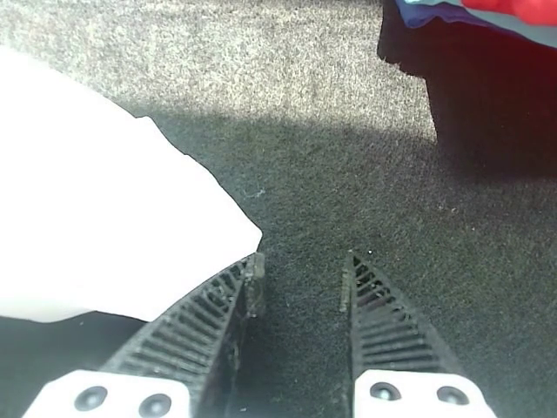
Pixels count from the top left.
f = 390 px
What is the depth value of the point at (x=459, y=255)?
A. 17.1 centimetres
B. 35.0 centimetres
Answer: A
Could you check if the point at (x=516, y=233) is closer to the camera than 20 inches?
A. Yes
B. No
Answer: A
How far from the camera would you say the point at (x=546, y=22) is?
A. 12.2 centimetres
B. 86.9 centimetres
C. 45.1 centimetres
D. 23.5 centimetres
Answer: A
